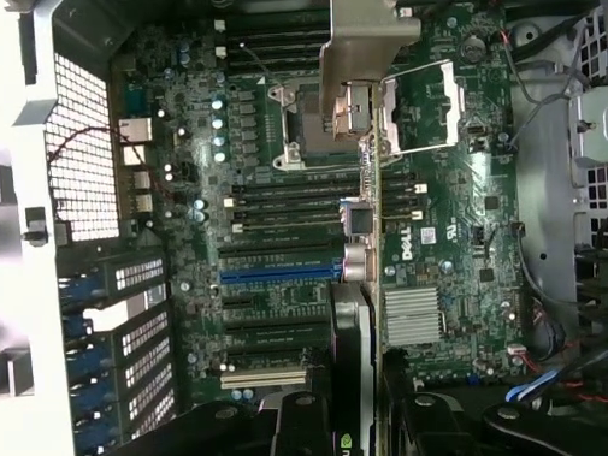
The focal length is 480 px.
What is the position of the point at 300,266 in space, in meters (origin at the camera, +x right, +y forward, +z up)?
(-0.002, 0.380, -0.031)

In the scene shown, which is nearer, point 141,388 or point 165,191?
point 141,388

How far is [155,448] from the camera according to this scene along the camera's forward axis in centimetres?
8.9

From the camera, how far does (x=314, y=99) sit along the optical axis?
376 mm

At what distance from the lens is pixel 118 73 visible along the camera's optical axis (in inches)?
14.21

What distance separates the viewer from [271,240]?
0.380 meters

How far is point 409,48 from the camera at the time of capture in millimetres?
370

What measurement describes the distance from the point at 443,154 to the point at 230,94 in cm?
17.6

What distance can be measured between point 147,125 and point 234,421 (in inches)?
11.70

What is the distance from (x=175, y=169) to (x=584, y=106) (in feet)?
0.968

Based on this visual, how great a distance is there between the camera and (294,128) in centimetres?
37.6

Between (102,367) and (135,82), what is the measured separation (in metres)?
0.220

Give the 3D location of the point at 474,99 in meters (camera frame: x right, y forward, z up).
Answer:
(0.137, 0.372, 0.103)

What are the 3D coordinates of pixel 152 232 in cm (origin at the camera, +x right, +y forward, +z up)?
(-12.0, 38.2, -0.4)

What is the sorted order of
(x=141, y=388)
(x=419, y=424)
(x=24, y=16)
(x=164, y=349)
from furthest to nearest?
(x=164, y=349)
(x=141, y=388)
(x=24, y=16)
(x=419, y=424)

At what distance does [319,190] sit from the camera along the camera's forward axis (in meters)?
0.377

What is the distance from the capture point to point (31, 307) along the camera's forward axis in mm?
238

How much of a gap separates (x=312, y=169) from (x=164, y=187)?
0.117 meters

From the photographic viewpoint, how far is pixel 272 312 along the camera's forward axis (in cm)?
38.3

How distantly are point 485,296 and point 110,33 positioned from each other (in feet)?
1.099

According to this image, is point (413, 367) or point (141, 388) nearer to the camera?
point (141, 388)

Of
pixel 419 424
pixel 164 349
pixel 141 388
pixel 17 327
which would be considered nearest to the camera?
pixel 419 424

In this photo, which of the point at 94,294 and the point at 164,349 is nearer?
the point at 94,294
